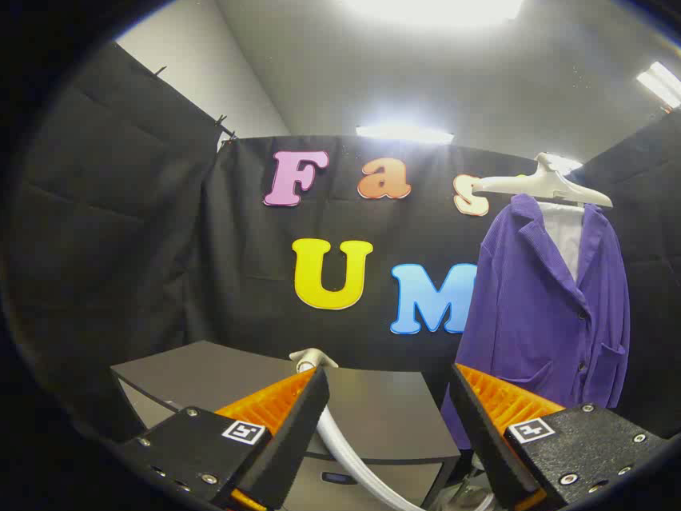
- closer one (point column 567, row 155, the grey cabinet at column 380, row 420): The grey cabinet at column 380, row 420
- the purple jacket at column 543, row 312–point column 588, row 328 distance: 0.12m
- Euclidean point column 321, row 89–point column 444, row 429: 2.82m
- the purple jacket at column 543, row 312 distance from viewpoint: 0.36m
